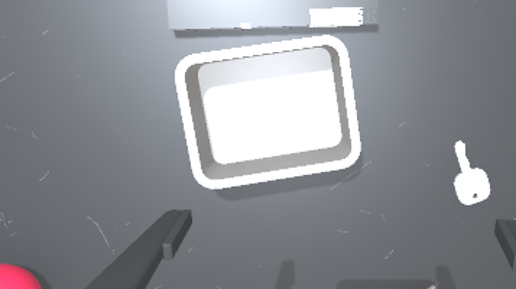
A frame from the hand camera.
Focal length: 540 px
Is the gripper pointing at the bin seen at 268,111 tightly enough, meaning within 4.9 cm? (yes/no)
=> No.
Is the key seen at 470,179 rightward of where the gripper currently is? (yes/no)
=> Yes.
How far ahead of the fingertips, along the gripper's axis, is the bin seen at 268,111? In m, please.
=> 0.25 m.
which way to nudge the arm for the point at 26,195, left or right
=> Left.
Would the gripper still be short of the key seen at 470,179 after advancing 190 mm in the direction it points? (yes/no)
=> Yes.
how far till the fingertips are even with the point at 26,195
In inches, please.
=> 8 in.
